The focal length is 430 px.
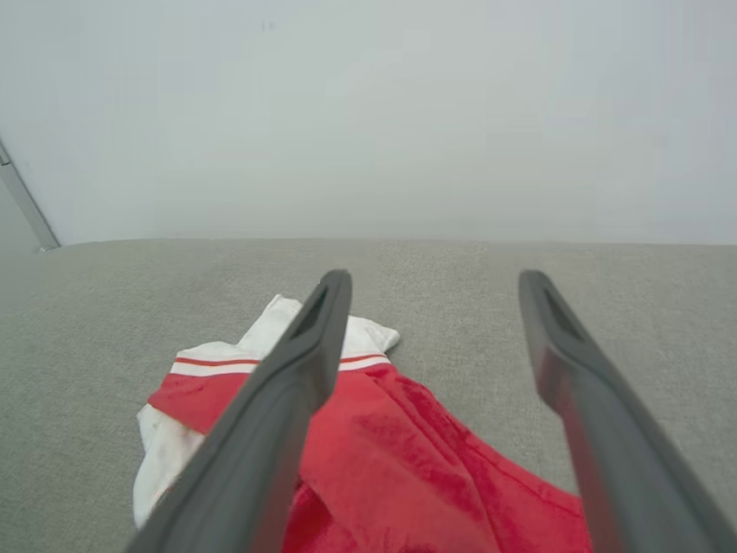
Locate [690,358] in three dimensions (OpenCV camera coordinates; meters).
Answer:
(0.232, 0.060, 0.276)

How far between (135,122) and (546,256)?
2.409 ft

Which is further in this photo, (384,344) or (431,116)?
(431,116)

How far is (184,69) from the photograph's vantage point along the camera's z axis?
695mm

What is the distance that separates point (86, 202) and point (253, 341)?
76.5 centimetres

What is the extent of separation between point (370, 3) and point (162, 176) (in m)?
0.503

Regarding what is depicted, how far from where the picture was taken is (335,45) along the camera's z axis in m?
0.597

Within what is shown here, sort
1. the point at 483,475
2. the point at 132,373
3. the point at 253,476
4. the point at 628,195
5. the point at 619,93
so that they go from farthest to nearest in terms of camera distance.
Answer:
the point at 628,195
the point at 619,93
the point at 132,373
the point at 483,475
the point at 253,476

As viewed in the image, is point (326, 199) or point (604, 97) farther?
point (326, 199)

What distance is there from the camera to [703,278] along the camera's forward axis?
0.359 m

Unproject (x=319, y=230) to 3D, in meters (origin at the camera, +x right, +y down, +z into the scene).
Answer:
(-0.086, -0.084, 0.773)

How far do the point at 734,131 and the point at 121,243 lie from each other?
87.6 centimetres

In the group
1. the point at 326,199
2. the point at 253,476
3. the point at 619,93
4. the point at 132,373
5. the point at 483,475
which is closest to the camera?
the point at 253,476

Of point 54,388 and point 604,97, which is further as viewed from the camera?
point 604,97

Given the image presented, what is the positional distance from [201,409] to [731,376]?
1.173 ft

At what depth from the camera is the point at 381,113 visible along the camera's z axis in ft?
2.050

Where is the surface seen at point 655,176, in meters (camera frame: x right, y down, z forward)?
(0.403, -0.142, 0.539)

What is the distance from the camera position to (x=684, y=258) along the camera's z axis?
1.295ft

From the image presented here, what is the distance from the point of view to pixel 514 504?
218 millimetres

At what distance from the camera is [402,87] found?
595 millimetres

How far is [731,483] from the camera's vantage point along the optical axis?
20.3 cm

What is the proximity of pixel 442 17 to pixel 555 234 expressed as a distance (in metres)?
0.353

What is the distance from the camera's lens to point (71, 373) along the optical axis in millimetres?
387
